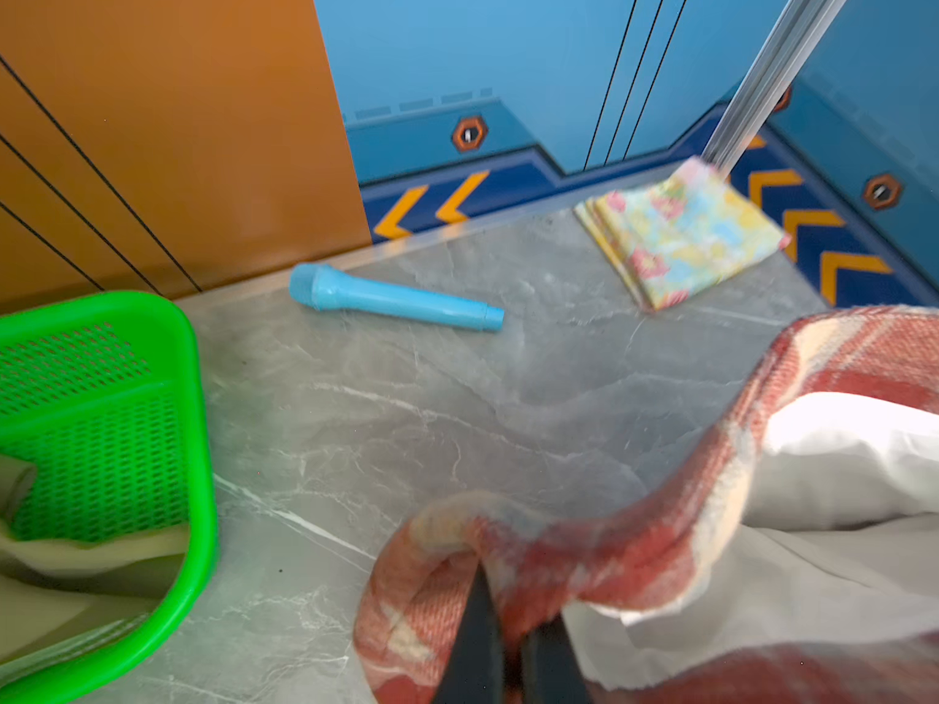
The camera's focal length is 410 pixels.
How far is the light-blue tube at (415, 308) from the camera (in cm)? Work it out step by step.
True span ≈ 22.8 cm
Opposite edges: (290, 279), (500, 329)
Apparent span = √((500 − 290)² + (329 − 279)²) = 216 px
Depth = focal length × true span ÷ apparent span = 410 × 22.8 ÷ 216 = 43.3 cm
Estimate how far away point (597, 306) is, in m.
0.519
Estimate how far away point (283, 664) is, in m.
0.324
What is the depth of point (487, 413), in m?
0.438
